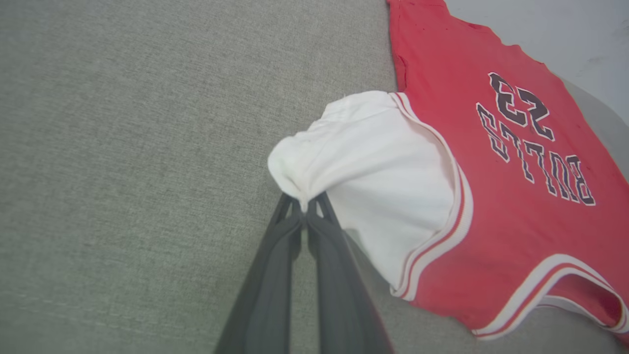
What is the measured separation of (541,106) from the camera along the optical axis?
29.9cm

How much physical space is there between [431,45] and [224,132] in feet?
0.851

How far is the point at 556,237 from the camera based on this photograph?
200 mm

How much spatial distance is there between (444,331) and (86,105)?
0.901ft

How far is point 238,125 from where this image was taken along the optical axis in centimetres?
16.3

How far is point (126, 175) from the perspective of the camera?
0.135m

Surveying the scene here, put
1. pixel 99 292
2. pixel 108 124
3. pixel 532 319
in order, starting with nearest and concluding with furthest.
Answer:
pixel 99 292
pixel 108 124
pixel 532 319

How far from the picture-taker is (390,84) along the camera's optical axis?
222 mm

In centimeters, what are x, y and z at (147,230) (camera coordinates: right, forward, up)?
(-9.1, 12.9, -3.4)

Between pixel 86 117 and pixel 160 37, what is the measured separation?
0.081m

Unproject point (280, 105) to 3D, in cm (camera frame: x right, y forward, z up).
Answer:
(-2.4, 17.8, 4.8)

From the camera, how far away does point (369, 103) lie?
0.596ft

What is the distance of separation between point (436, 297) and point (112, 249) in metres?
0.196

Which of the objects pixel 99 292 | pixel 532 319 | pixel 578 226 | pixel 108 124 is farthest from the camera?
pixel 578 226

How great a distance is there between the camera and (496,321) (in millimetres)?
155

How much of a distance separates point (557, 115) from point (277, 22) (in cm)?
37.7

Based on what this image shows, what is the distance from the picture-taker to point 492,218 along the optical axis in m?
0.184

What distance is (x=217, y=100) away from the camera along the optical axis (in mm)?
166

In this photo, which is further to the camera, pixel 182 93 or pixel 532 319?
pixel 532 319

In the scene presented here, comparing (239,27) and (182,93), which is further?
(239,27)

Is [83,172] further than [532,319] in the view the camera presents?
No

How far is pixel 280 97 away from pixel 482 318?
21.3cm

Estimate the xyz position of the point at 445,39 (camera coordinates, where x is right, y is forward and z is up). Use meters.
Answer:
(0.167, 0.295, 0.164)
